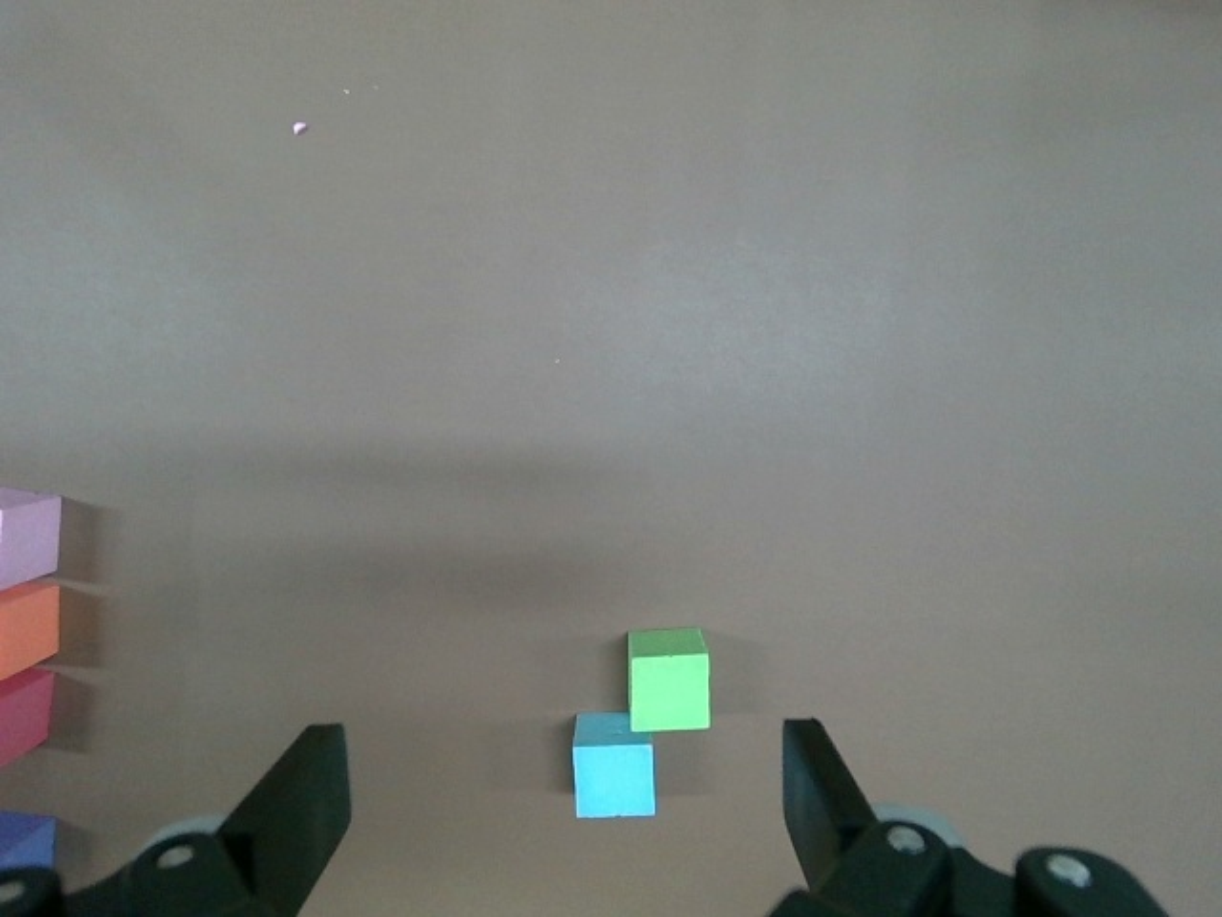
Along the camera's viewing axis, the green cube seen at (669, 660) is 557 mm out.
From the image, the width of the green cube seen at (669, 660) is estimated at 61 mm.
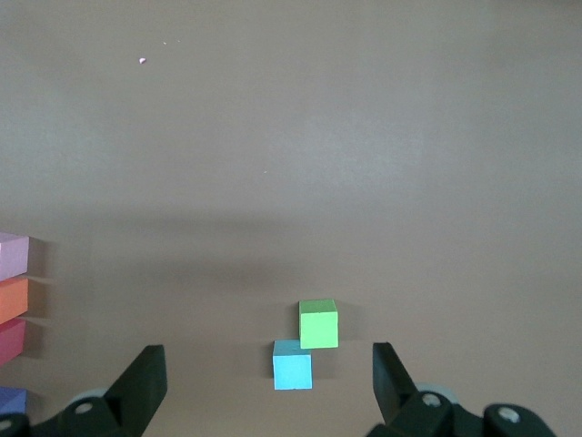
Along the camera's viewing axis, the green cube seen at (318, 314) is 556 mm out.
